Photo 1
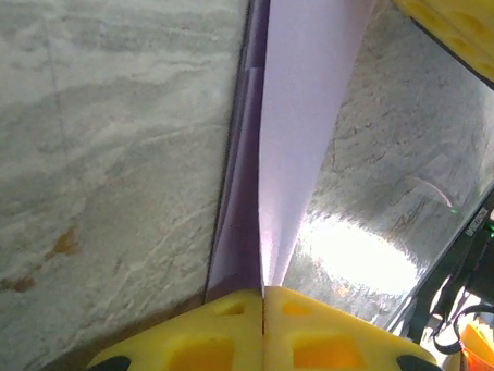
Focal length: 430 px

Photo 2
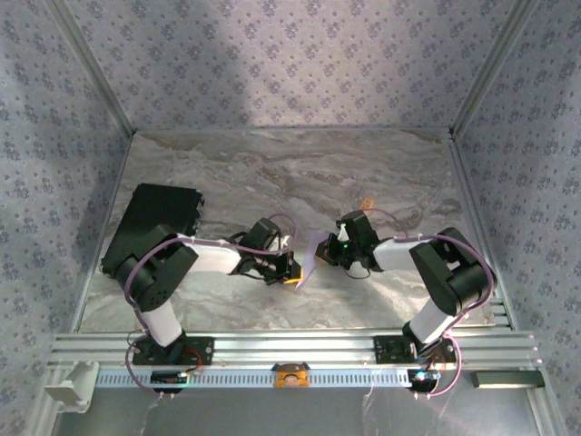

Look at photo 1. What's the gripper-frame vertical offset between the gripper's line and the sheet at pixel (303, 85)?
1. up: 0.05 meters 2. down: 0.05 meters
1.
